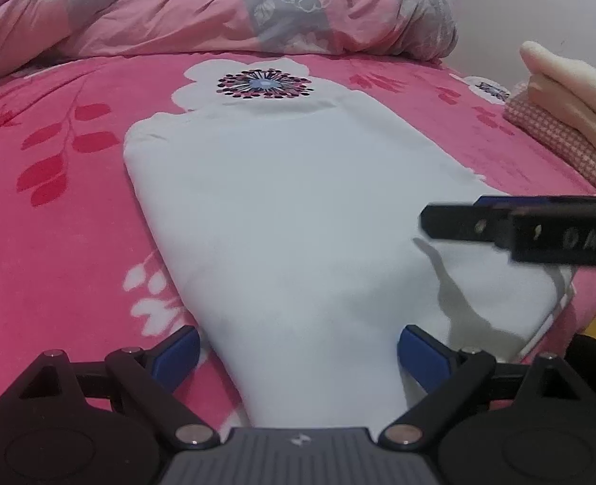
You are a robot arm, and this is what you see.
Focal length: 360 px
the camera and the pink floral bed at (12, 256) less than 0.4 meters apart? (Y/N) Y
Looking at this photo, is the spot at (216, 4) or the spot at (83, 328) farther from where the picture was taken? The spot at (216, 4) is farther.
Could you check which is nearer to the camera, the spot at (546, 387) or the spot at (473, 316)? The closer one is the spot at (546, 387).
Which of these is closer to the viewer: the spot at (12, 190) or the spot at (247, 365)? The nearer one is the spot at (247, 365).
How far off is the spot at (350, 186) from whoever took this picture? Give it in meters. Somewhere near 0.231 meters.
